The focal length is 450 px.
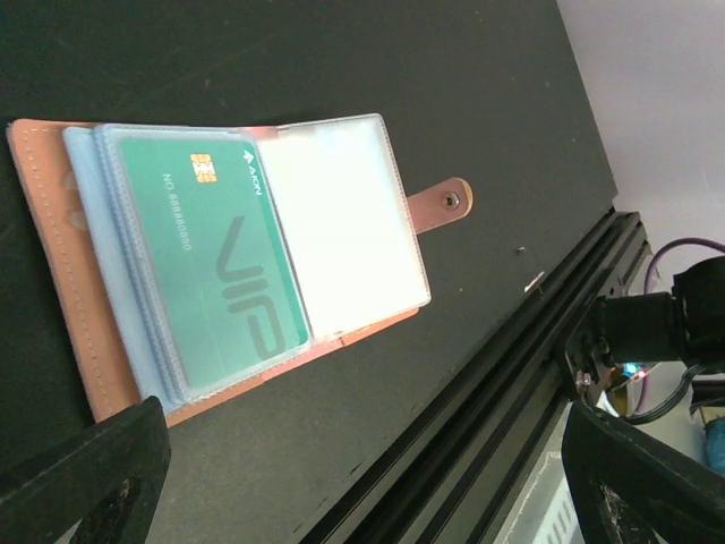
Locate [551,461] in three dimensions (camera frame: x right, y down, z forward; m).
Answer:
(0.136, 0.135, 0.320)

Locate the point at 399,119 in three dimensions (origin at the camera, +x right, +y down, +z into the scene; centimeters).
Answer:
(2.2, -9.7, 27.6)

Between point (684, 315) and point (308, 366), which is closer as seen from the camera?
point (308, 366)

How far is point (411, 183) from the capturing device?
27.3 centimetres

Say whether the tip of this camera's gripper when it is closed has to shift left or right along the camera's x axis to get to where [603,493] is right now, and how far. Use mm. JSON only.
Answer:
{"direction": "right", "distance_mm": 44}

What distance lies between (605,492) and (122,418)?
90 mm

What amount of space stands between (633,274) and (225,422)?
56.9 centimetres

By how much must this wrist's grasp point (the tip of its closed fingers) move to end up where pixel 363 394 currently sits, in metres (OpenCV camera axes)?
(-0.001, 0.024, 0.118)

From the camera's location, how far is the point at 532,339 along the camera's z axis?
14.10 inches

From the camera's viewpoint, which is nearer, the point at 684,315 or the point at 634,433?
the point at 634,433

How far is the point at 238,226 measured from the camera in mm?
169

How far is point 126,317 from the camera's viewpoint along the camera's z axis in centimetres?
13.8

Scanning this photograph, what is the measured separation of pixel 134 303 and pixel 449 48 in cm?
30.3

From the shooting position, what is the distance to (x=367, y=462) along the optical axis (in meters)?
0.208

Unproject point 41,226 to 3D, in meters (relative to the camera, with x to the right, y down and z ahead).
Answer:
(-0.096, -0.015, 0.130)

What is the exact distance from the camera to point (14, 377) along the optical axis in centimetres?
12.4

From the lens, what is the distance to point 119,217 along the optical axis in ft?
0.459

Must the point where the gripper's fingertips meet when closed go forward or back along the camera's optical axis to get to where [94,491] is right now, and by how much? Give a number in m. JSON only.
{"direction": "back", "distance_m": 0.025}

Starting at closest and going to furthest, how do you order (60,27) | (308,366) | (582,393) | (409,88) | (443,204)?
1. (60,27)
2. (308,366)
3. (443,204)
4. (409,88)
5. (582,393)

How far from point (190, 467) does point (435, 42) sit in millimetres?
315

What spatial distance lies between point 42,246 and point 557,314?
380 millimetres

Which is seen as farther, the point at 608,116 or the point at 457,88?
the point at 608,116

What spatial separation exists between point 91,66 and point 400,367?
0.186 metres

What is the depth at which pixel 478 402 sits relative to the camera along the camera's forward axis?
0.291 metres

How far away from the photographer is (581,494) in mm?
87

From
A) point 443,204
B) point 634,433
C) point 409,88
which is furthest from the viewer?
point 409,88

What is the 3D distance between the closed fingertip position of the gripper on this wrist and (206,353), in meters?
0.077
